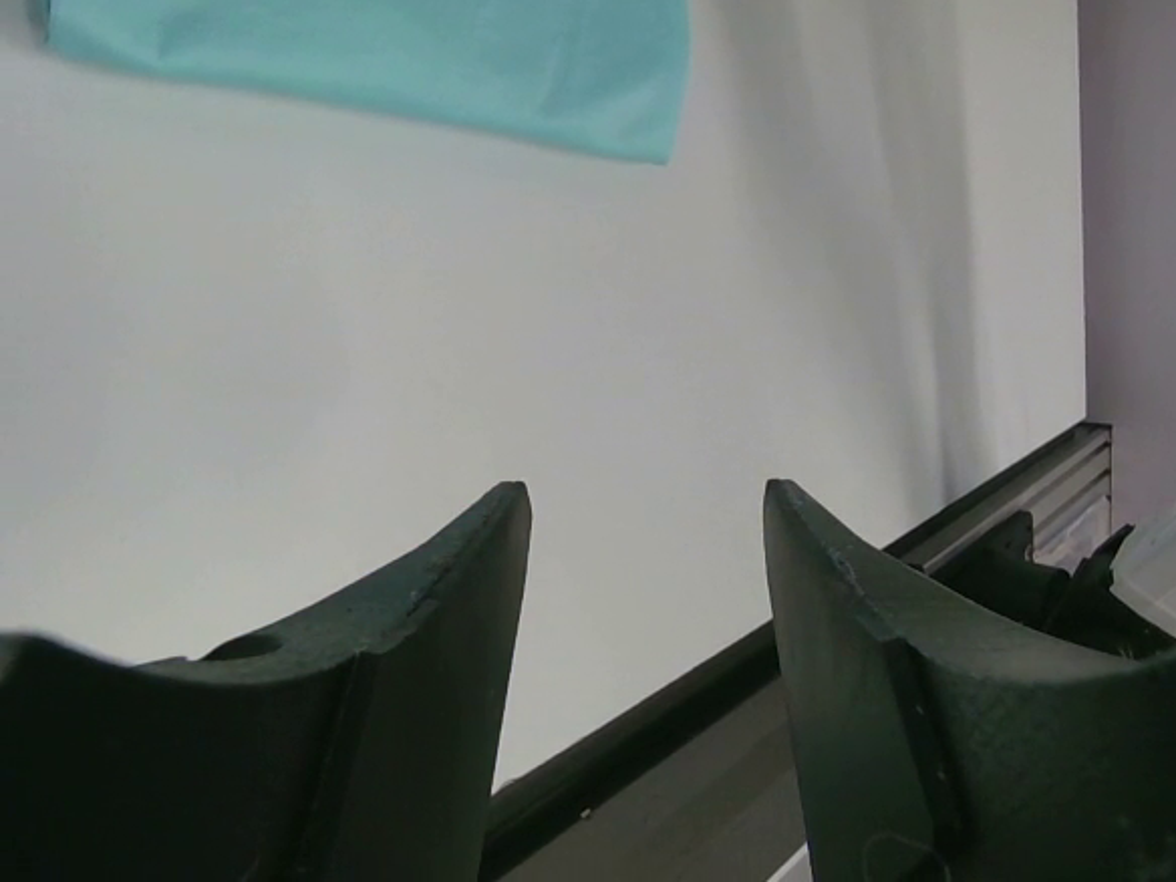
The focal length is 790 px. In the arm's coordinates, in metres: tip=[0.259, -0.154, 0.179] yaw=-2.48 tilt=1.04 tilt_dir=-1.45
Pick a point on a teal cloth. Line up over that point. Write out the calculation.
Teal cloth: pixel (538, 27)
Spot straight below the gripper: (322, 431)
Offset right in the image ≈ 0.084 m
Offset up in the image ≈ 0.157 m
Image right, in the arm's axes = (cos(yaw), sin(yaw)) = (cos(-2.48), sin(-2.48)) = (-0.789, -0.614)
Image up, in the arm's axes = (-sin(yaw), cos(yaw)) = (0.614, -0.789)
Move = offset right · image right + offset up · image up = 0.084 · (-0.789, -0.614) + 0.157 · (0.614, -0.789) = (0.030, -0.175) m
Target = tip + move = (0.259, -0.154) + (0.030, -0.175) = (0.289, -0.329) m
Length of the move = √(0.030² + (-0.175)²) = 0.178 m
Already lined up (within 0.02 m)? 0.178 ≥ 0.02, so no
